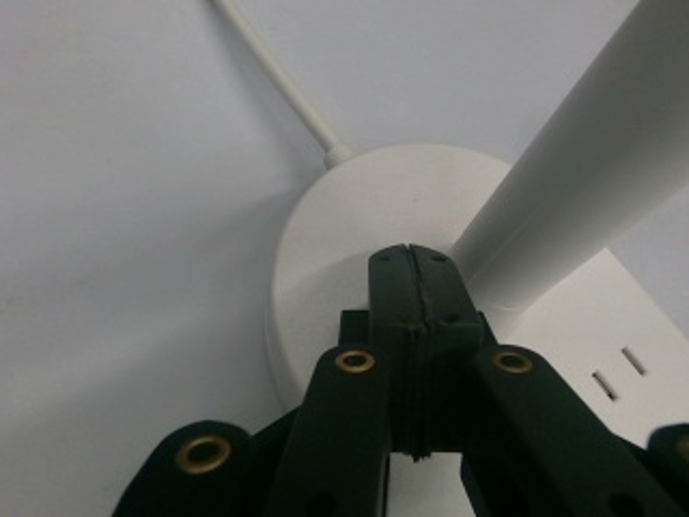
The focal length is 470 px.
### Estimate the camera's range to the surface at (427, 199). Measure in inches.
Its depth is about 5.1 inches.

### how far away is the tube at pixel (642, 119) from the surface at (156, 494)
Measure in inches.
~2.9 inches

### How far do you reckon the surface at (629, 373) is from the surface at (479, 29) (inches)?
Roughly 7.1 inches.

